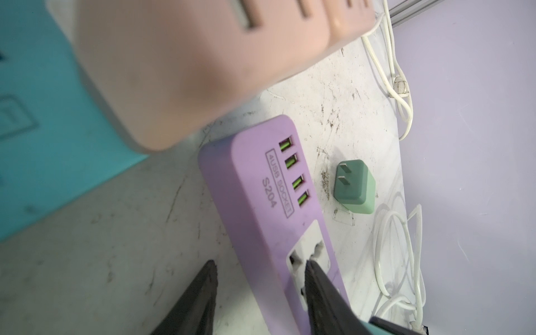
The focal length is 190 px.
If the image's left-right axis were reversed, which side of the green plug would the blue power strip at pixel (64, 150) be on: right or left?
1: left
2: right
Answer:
2
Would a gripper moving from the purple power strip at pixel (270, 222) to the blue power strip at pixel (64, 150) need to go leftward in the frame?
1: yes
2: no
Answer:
1
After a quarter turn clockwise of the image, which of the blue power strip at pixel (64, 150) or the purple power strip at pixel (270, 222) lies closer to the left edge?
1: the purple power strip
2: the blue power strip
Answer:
1
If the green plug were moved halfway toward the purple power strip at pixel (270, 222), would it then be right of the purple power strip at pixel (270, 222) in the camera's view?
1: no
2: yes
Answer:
2
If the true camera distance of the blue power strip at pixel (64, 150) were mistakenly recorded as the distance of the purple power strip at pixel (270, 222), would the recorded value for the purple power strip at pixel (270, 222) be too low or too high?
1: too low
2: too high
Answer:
1
